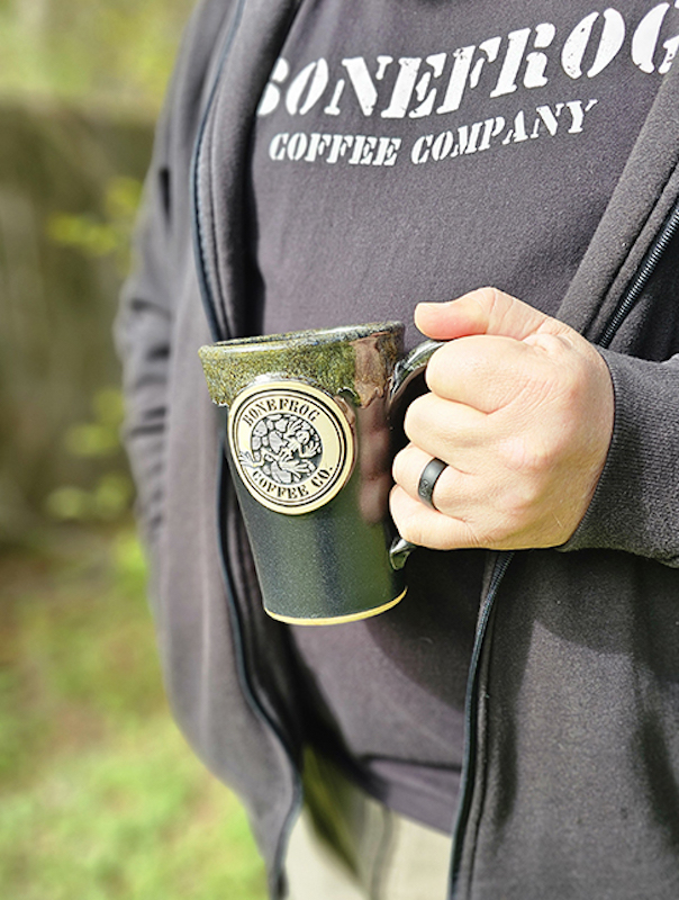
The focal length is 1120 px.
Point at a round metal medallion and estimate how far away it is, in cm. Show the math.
Pixel: (290, 446)
Edges: (255, 385), (323, 504)
Apparent size = sqrt((323 - 255)^2 + (504 - 385)^2) = 137 px
True size: about 6.2 cm
Distance = focal length * true size / apparent size = 1120 * 6.2 / 137 = 50.7 cm
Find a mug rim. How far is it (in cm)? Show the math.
Pixel: (311, 336)
Edges: (210, 345), (404, 327)
Apparent size = sqrt((404 - 210)^2 + (345 - 327)^2) = 195 px
True size: about 8.5 cm
Distance = focal length * true size / apparent size = 1120 * 8.5 / 195 = 48.8 cm
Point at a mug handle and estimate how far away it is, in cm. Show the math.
Pixel: (396, 393)
Edges: (396, 570), (414, 348)
Apparent size = sqrt((414 - 396)^2 + (570 - 348)^2) = 223 px
True size: about 10.1 cm
Distance = focal length * true size / apparent size = 1120 * 10.1 / 223 = 50.7 cm
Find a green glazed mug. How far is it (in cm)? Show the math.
Pixel: (316, 464)
Edges: (305, 331), (329, 623)
Apparent size = sqrt((329 - 305)^2 + (623 - 331)^2) = 293 px
True size: about 13.4 cm
Distance = focal length * true size / apparent size = 1120 * 13.4 / 293 = 51.2 cm
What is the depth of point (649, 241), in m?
0.499
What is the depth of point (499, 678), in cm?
55.6
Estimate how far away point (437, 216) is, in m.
0.558
